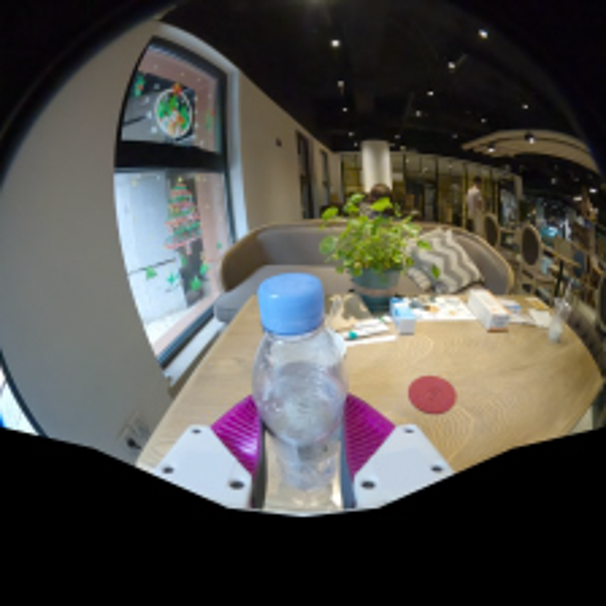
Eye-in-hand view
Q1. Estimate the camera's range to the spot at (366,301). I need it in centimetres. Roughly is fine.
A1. 61

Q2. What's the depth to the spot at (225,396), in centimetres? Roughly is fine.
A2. 37

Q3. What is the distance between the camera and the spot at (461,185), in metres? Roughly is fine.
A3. 4.28

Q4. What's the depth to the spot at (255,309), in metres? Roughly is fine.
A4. 0.67

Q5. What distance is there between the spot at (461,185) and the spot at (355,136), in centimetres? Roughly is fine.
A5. 284

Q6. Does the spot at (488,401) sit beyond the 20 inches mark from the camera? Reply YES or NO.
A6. NO

